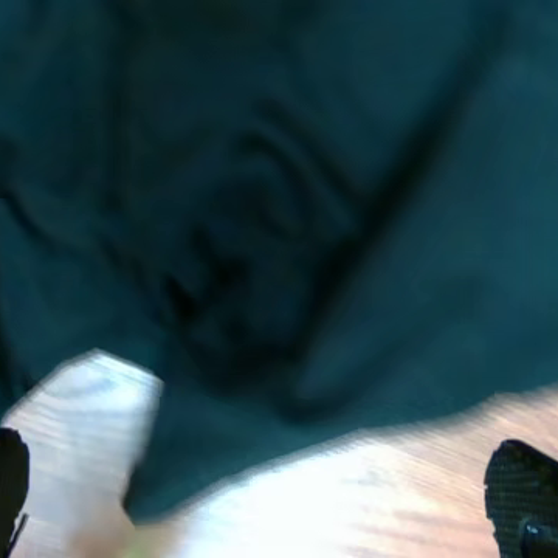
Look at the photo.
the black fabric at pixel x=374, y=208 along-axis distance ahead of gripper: 112 millimeters
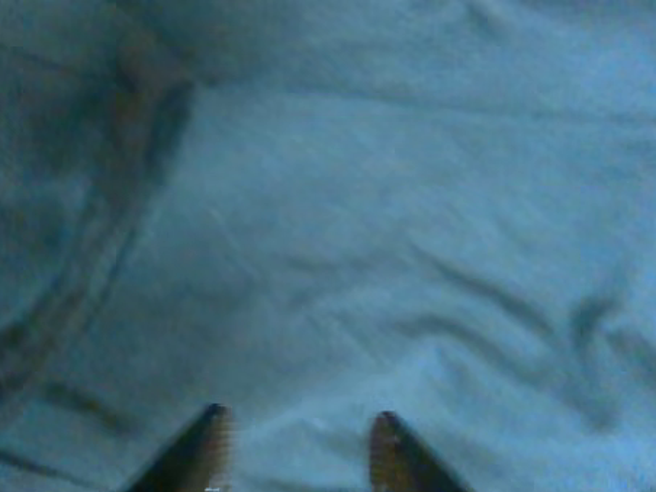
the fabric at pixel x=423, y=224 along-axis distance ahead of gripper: 94 millimeters
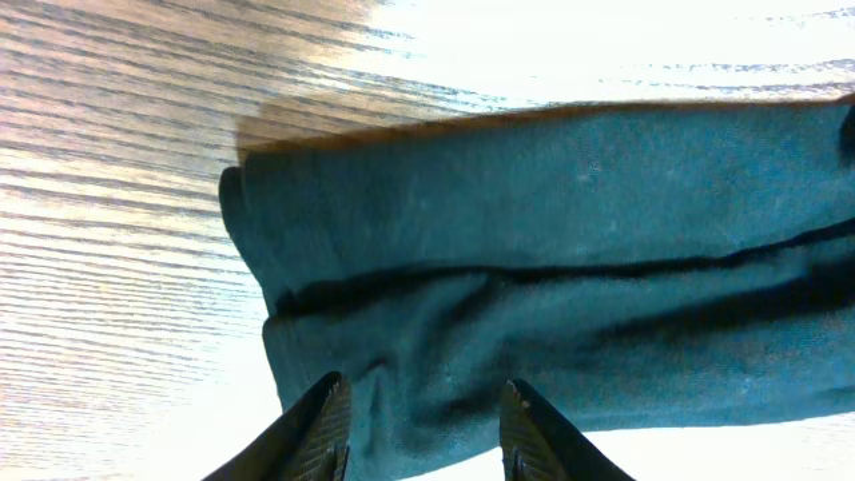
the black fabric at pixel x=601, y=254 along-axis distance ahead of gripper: 46 millimeters
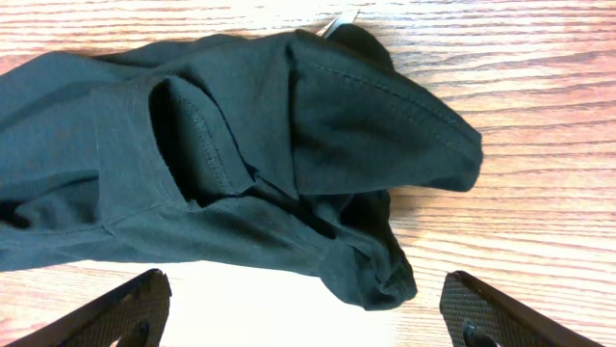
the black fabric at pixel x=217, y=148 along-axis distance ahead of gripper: 100 millimeters
